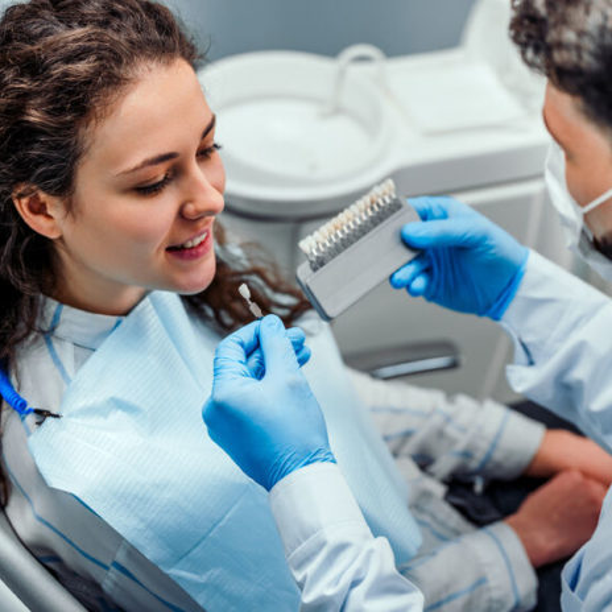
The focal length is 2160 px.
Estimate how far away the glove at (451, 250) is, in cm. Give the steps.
Edges: (400, 233), (526, 266)
Real span ≈ 11.1 cm
Span in pixels = √((526 - 400)² + (266 - 233)²) = 130 px
Distance = focal length × real span / span in pixels = 2160 × 11.1 / 130 = 184.4 cm
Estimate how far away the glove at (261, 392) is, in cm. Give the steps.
Edges: (242, 327), (279, 482)
Real span ≈ 13.2 cm
Span in pixels = √((279 - 242)² + (482 - 327)²) = 159 px
Distance = focal length × real span / span in pixels = 2160 × 13.2 / 159 = 179.3 cm
